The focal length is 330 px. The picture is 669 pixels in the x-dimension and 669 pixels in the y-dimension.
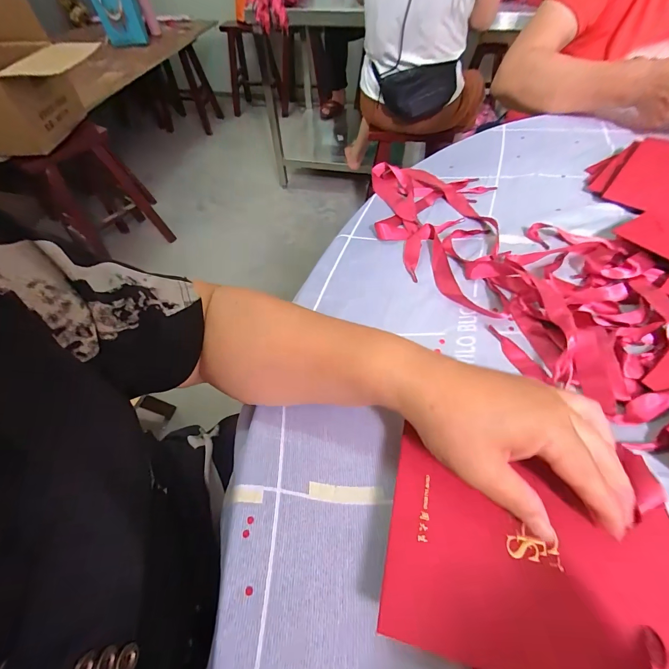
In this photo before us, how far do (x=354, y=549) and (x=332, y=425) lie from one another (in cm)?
8.9

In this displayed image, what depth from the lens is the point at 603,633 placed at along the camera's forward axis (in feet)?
0.585

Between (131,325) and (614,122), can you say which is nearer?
(131,325)

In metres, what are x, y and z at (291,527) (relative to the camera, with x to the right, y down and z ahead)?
(-0.032, 0.141, 0.240)

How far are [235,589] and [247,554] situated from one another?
0.020m

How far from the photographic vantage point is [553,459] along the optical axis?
180 mm

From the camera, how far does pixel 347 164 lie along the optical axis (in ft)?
6.040

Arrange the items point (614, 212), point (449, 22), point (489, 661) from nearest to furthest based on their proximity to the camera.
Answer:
point (489, 661) < point (614, 212) < point (449, 22)

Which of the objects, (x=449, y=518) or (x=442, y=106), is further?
(x=442, y=106)

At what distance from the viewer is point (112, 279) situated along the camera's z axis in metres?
0.221

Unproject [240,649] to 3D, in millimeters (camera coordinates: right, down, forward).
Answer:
(-59, 196, 204)

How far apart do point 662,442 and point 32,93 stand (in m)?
1.907

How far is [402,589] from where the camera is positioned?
0.648ft

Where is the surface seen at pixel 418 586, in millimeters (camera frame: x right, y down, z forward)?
(51, 152, 197)

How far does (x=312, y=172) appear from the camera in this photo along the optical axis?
2046mm

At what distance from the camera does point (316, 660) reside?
0.655 feet

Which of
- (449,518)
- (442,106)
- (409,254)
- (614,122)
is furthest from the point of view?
(442,106)

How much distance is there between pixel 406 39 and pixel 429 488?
131.5 centimetres

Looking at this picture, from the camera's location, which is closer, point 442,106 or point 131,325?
point 131,325

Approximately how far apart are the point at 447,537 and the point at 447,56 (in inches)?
55.02

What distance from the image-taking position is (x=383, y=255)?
405 mm

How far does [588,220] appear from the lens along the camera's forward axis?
1.435 ft

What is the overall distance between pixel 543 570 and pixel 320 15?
1.903 m
